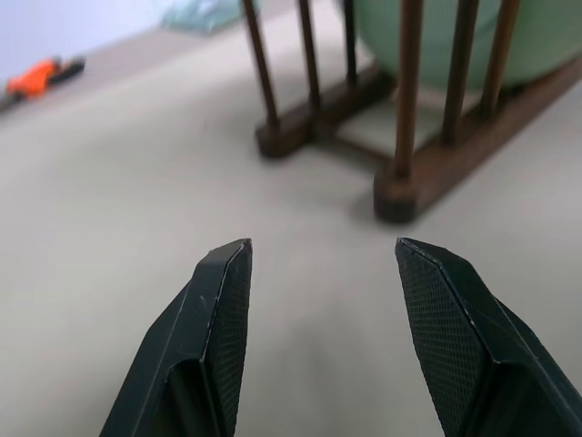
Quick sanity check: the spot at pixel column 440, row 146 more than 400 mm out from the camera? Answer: no
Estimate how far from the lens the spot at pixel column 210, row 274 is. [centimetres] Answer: Around 7.5 cm.
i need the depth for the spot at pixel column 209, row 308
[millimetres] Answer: Its depth is about 67 mm.
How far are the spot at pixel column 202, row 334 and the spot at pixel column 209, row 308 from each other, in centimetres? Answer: Around 0.6 cm, point to point.
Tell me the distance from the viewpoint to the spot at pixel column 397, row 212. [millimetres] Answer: 171 mm, roughly.
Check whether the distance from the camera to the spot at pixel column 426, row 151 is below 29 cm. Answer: yes
